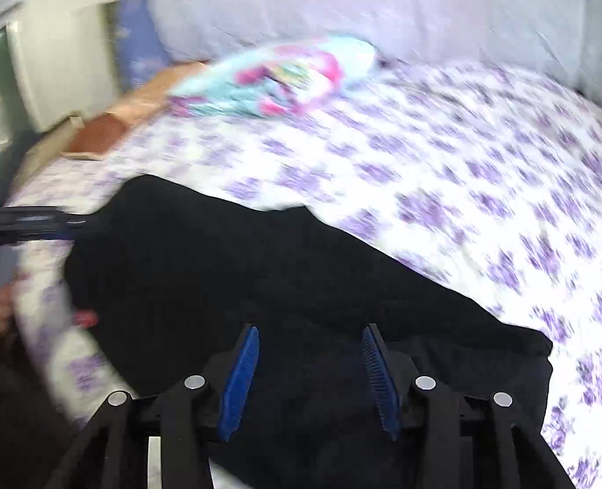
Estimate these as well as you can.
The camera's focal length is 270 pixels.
Prompt: If you stretched a string from point (145,385) straight to point (399,470), how long would it be (inches)?
Response: 8.0

Prompt: Tell me how far into the scene point (145,385) sits, measured from the camera. Give it in inches.
Response: 6.9

Prompt: Say whether point (399,470) is located less than 10 in from the camera that shot this.
Response: yes

Prompt: Identify the one closer to the camera: point (423,304) or point (355,205).
Response: point (423,304)

Prompt: Depth estimate for point (444,403), please. Give it in inches.
Response: 2.3

Prompt: So how far away from us is point (205,290) in this picture (inches)?
Response: 9.1

Prompt: What distance separates point (446,299) from the camera (inches)?
Response: 8.1

